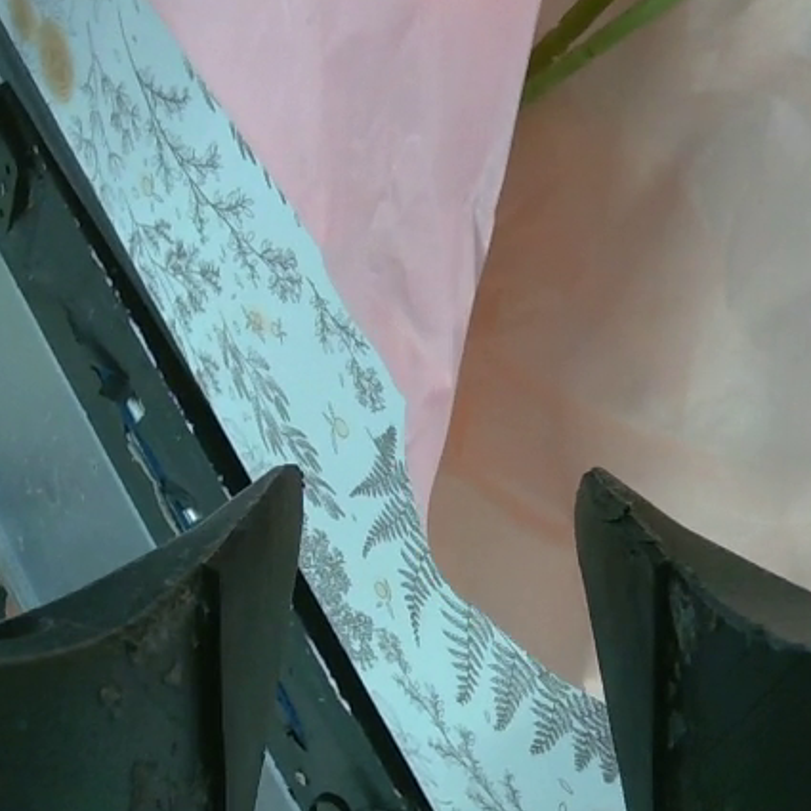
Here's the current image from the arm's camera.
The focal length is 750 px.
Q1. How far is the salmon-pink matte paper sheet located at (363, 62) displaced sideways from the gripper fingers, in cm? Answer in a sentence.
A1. The left/right displacement of the salmon-pink matte paper sheet located at (363, 62) relative to the tool tip is 2.2 cm to the left.

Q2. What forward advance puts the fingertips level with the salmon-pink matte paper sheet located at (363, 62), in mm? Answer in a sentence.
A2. Along the tool axis, the salmon-pink matte paper sheet located at (363, 62) sits beyond the tool tip by 147 mm.

